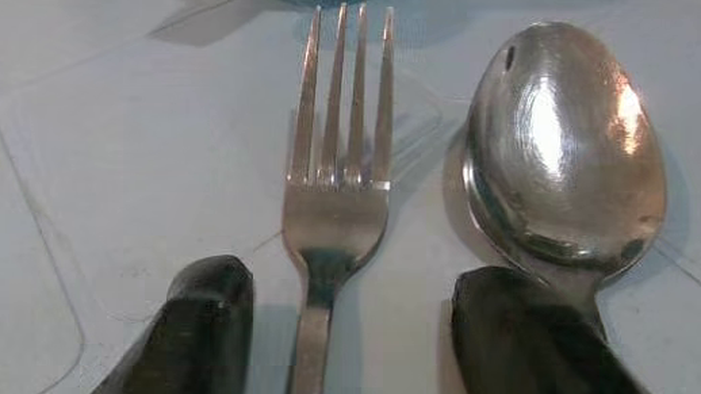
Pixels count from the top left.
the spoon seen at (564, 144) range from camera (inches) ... 4.4
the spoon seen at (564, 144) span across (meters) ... 0.049
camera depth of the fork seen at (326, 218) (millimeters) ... 124
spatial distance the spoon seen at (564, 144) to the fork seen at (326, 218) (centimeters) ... 5.1
